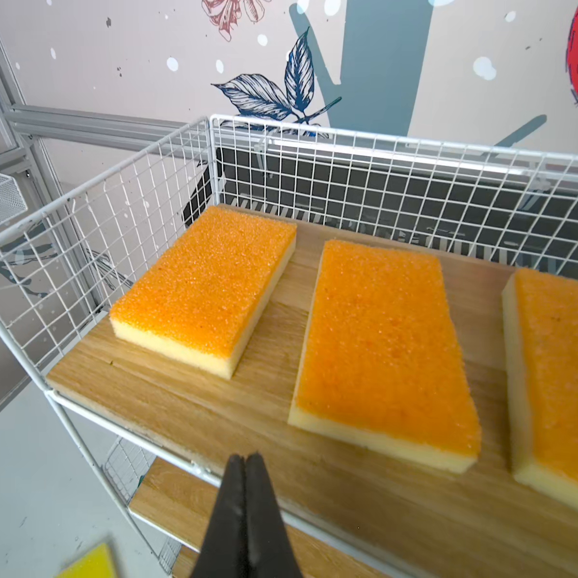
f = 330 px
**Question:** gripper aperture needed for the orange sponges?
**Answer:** 68 millimeters.

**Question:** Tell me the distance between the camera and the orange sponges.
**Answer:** 150 millimeters.

